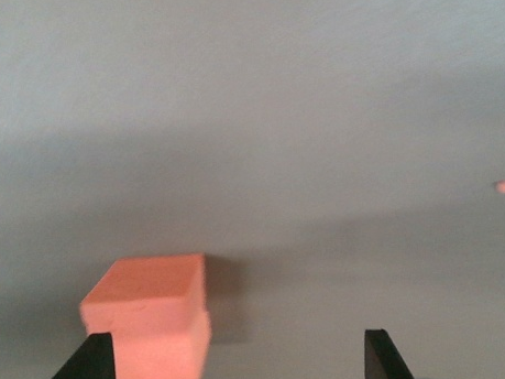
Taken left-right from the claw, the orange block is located 5.0 cm left.
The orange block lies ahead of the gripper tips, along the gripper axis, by 5.7 cm.
